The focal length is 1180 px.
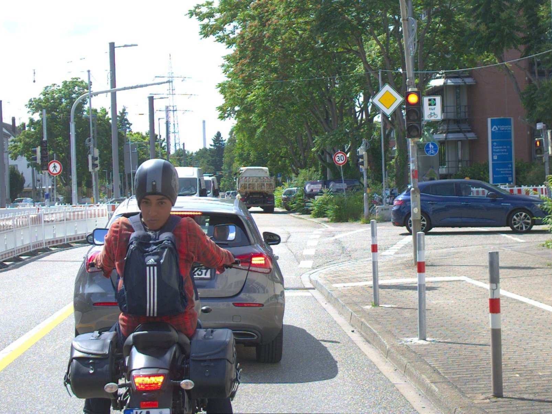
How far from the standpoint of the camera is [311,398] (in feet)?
28.2

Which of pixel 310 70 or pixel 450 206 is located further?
pixel 310 70

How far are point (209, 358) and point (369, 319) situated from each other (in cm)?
741

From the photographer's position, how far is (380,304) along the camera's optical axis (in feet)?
47.2

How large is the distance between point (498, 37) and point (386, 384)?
4157 centimetres

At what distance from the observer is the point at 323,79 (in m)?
64.6

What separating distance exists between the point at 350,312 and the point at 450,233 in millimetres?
17768

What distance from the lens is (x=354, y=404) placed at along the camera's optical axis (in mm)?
8405

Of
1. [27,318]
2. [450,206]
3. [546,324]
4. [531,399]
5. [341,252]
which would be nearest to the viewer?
[531,399]

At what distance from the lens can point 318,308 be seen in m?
15.3

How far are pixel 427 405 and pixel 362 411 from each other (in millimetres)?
555

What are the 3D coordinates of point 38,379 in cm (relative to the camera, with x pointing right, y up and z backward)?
(-189, -136, -940)

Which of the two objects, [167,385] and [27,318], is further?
[27,318]

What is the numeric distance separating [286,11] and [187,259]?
4897 centimetres

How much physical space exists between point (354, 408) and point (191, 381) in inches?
109

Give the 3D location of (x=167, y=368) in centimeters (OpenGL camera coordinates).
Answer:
(-50, -74, -545)

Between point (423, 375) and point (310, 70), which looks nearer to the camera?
point (423, 375)

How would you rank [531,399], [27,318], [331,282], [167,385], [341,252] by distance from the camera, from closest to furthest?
[167,385] < [531,399] < [27,318] < [331,282] < [341,252]

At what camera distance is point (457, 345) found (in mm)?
10626

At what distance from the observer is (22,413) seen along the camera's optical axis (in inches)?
314

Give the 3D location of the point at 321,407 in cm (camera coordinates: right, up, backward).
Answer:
(32, -139, -825)

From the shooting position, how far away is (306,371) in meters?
9.94

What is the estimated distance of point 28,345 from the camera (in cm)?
1155
